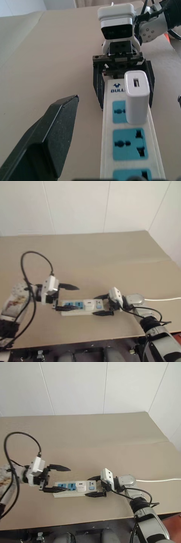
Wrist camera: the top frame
Width across the white charger located at (136, 96), please. Use centimeters. Reply in plain English.
Width-wise, the white charger located at (136, 96) comes in at 2.0 cm.
I'd like the real length of the white charger located at (136, 96), please. Use centimeters. Reply in plain English.
The real-world length of the white charger located at (136, 96) comes to approximately 5.4 cm.
Give me the depth of the white charger located at (136, 96). Use centimeters. Reply in plain English.
The camera's distance to the white charger located at (136, 96) comes out to 13.3 cm.
